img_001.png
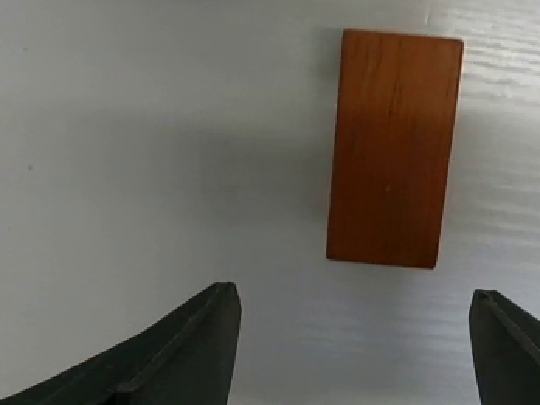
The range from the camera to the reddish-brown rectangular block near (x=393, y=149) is 15 cm.
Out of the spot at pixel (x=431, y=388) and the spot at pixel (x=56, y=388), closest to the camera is the spot at pixel (x=56, y=388).
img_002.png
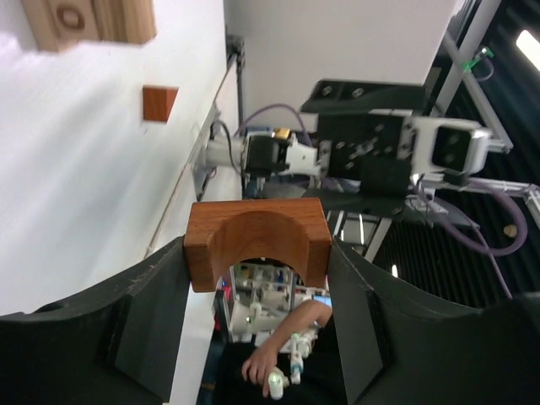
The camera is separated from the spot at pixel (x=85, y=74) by 28 cm.
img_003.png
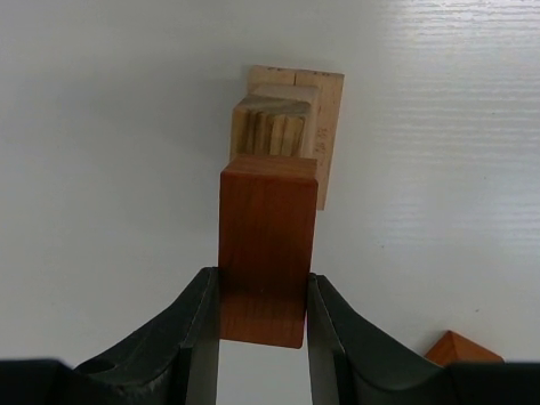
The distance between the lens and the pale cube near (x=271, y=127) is 18 cm.
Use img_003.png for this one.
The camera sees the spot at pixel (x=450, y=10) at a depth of 22 cm.
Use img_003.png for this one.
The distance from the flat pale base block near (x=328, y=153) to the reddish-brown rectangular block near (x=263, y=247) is 12 cm.
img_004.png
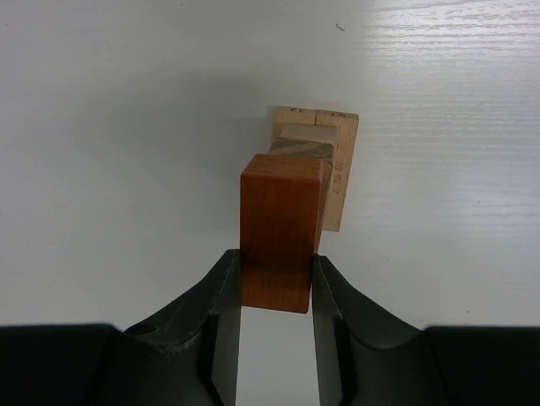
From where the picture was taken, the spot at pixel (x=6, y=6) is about 23 cm away.
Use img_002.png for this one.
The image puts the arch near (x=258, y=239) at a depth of 16 cm.
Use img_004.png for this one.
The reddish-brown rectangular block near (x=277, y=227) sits 13 cm from the camera.
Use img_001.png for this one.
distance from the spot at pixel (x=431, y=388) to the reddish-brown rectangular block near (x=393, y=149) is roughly 9 cm
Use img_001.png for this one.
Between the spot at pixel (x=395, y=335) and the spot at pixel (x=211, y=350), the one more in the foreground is the spot at pixel (x=211, y=350).
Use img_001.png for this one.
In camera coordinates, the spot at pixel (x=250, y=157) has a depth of 19 cm.
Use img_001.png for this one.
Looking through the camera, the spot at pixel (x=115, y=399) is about 8 cm away.
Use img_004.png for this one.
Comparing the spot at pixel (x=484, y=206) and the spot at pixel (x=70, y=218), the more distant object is the spot at pixel (x=70, y=218).
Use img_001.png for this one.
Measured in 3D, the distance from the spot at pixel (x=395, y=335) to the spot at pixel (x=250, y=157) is 7 cm.
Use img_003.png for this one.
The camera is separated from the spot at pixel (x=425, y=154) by 25 cm.
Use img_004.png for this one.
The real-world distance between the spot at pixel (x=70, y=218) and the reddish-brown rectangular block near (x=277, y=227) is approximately 22 cm.
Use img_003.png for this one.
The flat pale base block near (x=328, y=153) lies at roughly 25 cm from the camera.
